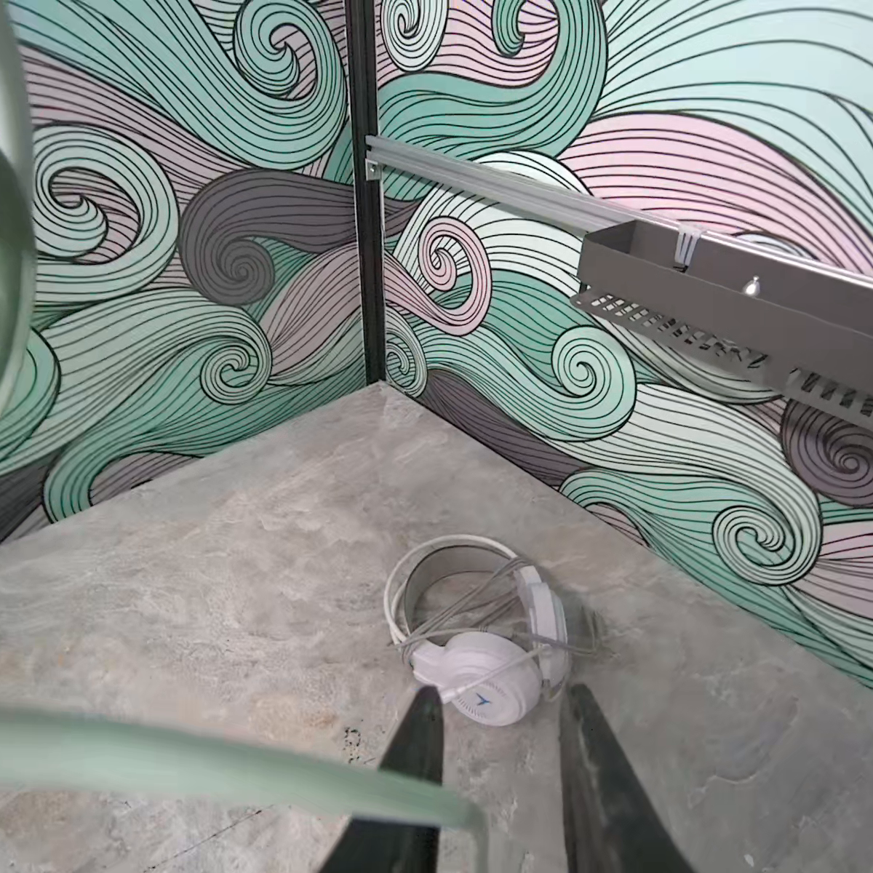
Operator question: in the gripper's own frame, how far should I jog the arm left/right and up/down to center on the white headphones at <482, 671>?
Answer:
It's 1.2 centimetres to the left and 29.2 centimetres down.
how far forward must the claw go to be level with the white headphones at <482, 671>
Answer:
About 24.1 centimetres, forward only.
